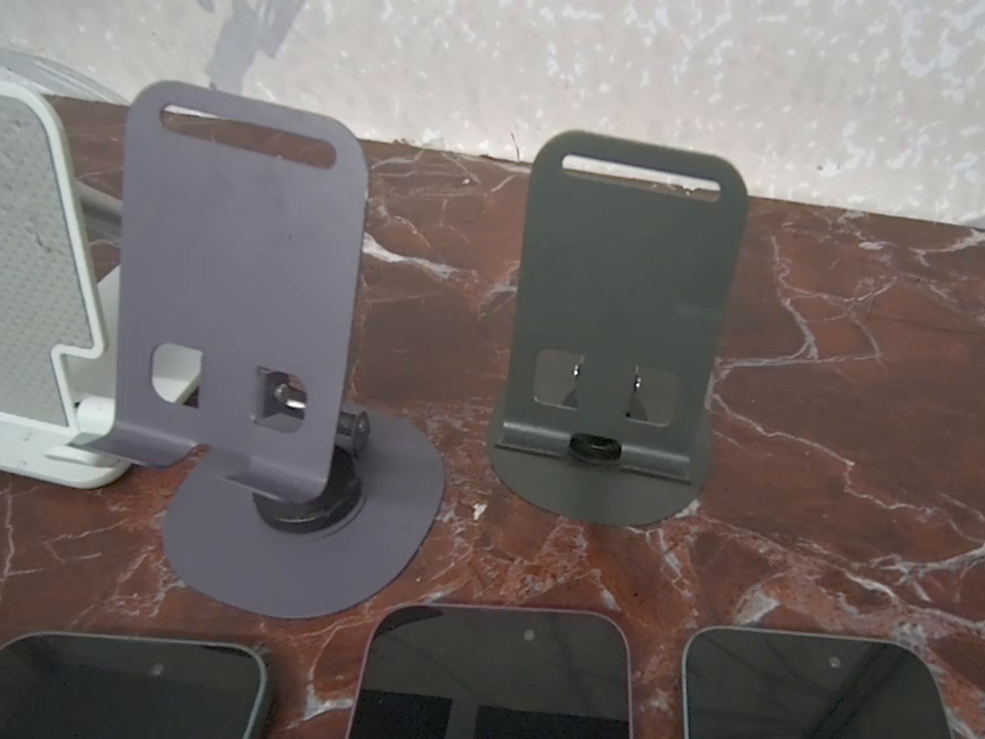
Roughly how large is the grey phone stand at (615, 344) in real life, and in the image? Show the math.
Actual size: about 11.1 cm
Edge pixels: (586, 521), (648, 146)
Size in pixels = sqrt((648 - 586)^2 + (521 - 146)^2) = 380 px
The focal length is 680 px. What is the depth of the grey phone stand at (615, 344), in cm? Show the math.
Distance = focal length * actual size / size in pixels = 680 * 11.1 / 380 = 19.9 cm
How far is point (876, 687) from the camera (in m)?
0.184
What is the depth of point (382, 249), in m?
0.320
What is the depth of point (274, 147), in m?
0.152
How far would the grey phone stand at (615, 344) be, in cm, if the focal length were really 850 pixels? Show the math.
Distance = focal length * actual size / size in pixels = 850 * 11.1 / 380 = 24.8 cm
